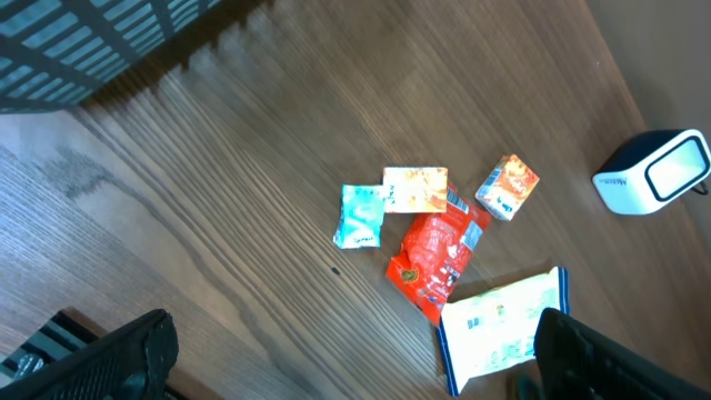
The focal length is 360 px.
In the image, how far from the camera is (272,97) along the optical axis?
38.6 cm

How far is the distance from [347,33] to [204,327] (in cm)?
36.1

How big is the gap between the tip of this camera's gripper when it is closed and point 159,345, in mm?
48

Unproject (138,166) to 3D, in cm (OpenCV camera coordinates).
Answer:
(-21.4, -3.4, 35.2)

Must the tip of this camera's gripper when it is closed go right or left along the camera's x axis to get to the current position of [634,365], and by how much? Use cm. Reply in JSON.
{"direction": "right", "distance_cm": 5.1}

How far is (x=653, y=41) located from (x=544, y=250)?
1.089 feet

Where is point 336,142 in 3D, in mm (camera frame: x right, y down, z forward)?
(-23, -67, 414)

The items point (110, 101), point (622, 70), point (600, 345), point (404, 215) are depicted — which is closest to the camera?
point (600, 345)

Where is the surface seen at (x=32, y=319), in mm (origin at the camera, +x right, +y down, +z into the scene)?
(-307, 112, 339)

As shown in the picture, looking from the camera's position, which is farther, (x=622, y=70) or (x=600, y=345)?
(x=622, y=70)

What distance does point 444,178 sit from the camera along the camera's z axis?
41.2cm

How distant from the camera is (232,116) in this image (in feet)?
1.229

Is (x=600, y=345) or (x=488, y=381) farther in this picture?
(x=488, y=381)

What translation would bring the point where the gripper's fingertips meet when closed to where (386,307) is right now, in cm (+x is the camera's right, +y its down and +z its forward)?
(3.9, 10.2, 36.6)

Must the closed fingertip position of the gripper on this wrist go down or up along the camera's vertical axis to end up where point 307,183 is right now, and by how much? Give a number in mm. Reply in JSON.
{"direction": "up", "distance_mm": 53}

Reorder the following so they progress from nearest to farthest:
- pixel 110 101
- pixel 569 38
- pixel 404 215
pixel 110 101, pixel 404 215, pixel 569 38

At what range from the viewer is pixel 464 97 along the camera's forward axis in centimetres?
46.4

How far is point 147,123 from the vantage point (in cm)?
35.0

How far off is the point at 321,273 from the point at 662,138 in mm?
518

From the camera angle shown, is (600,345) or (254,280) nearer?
(600,345)

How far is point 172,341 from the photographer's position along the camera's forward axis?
0.315 feet

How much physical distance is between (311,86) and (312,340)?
297 mm

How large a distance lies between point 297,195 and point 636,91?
0.552m

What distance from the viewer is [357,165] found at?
42.6 centimetres

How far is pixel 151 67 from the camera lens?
0.345 m

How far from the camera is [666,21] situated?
47.8 cm

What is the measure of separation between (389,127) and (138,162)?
0.891 ft
